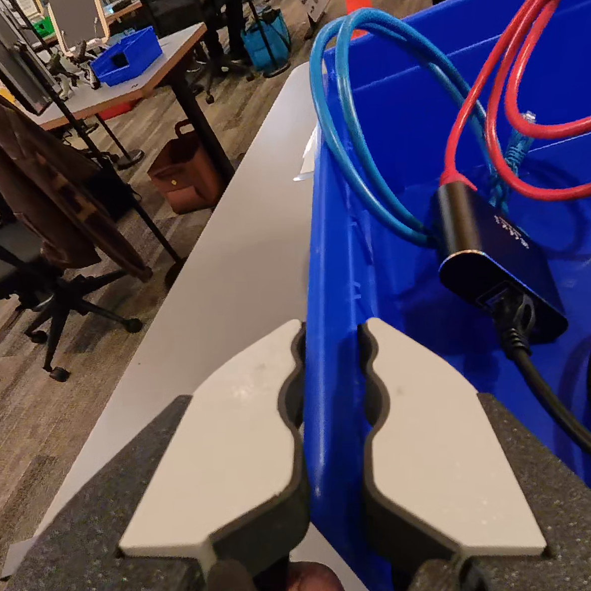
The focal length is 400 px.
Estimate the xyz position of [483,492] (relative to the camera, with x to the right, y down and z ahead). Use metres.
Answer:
(0.034, 0.035, 0.064)

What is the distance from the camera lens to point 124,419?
0.900 ft

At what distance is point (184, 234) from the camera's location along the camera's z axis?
2437 mm

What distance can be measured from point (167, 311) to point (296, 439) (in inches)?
11.01

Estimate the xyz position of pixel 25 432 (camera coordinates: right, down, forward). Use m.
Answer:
(-1.118, 0.589, 1.752)

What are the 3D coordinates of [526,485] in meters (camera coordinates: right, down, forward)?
(0.042, 0.034, 0.064)

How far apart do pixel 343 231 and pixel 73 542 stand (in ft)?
0.481

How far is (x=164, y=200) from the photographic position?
286.2 cm

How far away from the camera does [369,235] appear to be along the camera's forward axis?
0.236m

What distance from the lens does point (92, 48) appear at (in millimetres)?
2412

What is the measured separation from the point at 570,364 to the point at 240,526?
0.180m

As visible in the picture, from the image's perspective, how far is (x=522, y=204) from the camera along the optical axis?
0.255m

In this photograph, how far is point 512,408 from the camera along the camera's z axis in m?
0.172

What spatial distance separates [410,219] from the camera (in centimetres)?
19.9

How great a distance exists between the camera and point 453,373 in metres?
0.095
